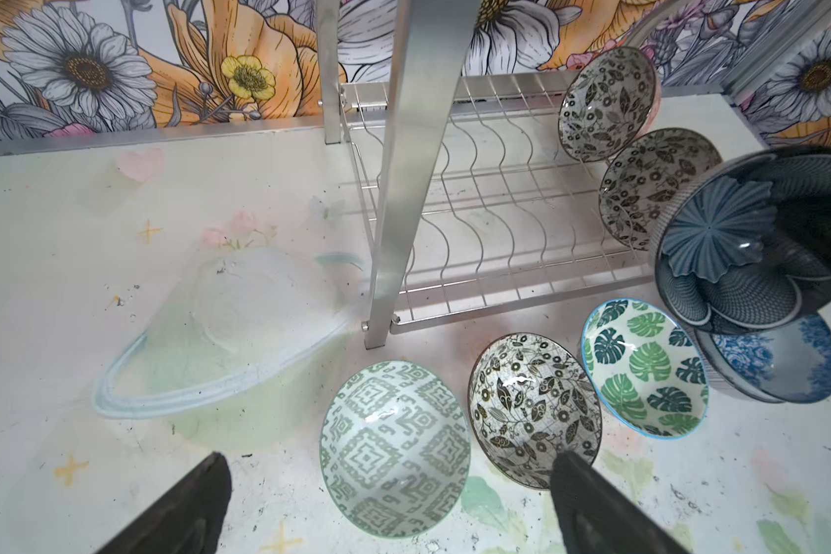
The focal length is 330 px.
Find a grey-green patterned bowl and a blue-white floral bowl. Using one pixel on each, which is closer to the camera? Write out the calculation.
Grey-green patterned bowl: pixel (393, 450), depth: about 30.4 cm
Blue-white floral bowl: pixel (772, 363), depth: about 33.8 cm
Comparison: 30.4 < 33.8
Closer: grey-green patterned bowl
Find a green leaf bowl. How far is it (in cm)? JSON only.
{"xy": [644, 368], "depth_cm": 35.1}
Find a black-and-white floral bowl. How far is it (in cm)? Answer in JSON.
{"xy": [531, 404], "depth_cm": 32.9}
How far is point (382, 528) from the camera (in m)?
0.242
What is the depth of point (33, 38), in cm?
33.6
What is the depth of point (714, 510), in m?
0.319
